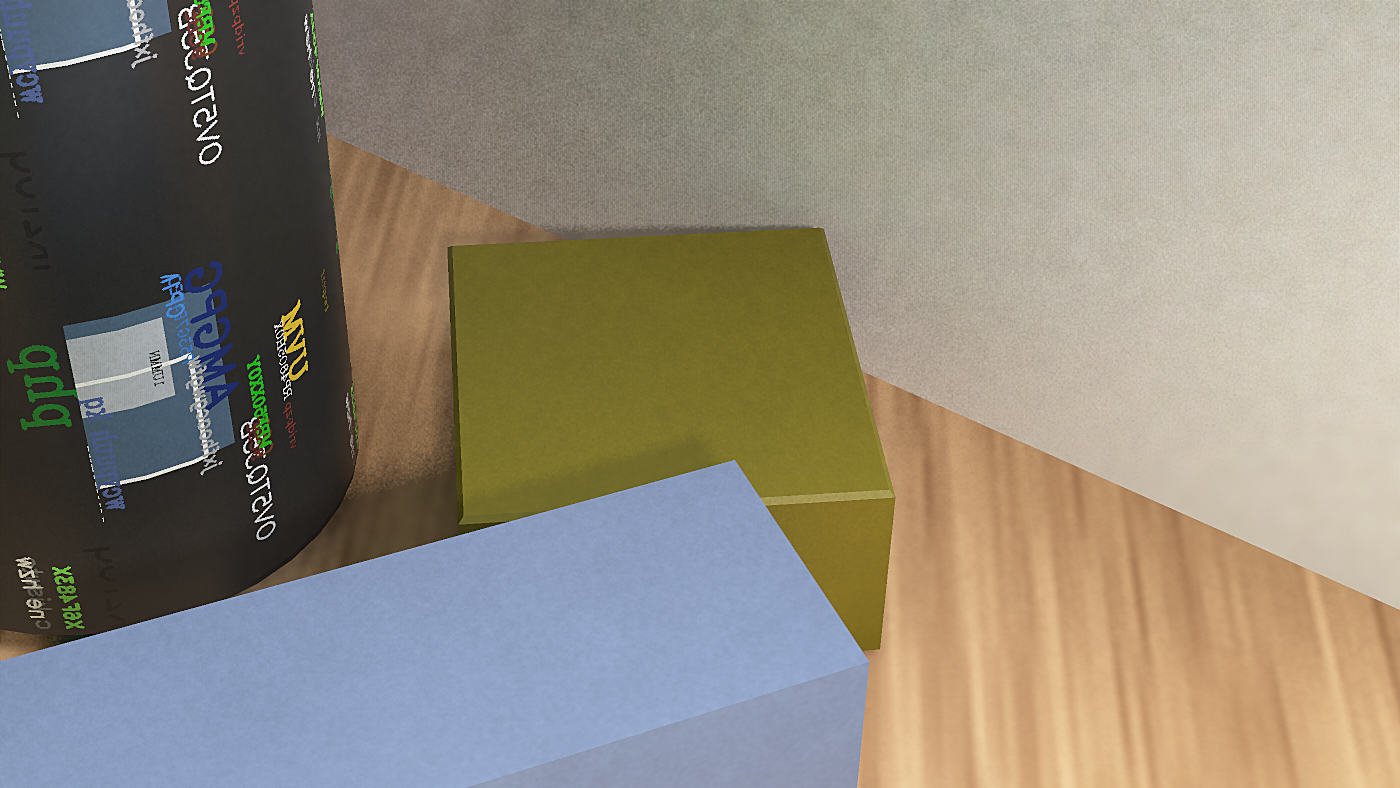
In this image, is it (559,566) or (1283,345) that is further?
(1283,345)

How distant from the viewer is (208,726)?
0.685 ft

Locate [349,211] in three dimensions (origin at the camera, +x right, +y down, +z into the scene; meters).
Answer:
(-0.056, -0.029, 0.350)

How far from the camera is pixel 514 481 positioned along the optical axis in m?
0.260

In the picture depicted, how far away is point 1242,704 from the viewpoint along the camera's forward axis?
0.272 meters

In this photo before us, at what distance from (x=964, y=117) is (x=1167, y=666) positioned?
75 mm

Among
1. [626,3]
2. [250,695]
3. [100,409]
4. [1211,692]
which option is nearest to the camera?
[250,695]

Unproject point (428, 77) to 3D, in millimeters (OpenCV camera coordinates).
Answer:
(-43, -50, 344)

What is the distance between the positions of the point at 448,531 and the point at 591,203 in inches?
2.63

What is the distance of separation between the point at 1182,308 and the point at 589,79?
0.313ft

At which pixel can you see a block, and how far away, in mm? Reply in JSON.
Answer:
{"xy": [672, 388], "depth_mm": 274}

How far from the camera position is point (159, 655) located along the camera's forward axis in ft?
0.708

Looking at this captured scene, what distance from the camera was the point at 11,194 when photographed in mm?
230

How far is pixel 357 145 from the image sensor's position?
0.364 meters

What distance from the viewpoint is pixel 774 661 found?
0.217 metres

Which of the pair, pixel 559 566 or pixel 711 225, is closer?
pixel 559 566

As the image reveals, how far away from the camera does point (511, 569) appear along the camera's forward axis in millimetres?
226
